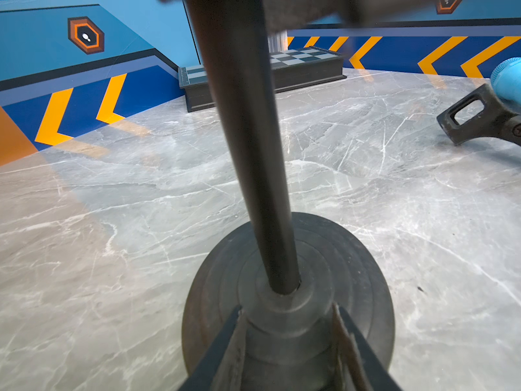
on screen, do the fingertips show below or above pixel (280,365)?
above
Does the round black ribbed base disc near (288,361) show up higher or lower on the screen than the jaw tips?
lower
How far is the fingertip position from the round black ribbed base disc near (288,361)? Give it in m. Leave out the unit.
0.017
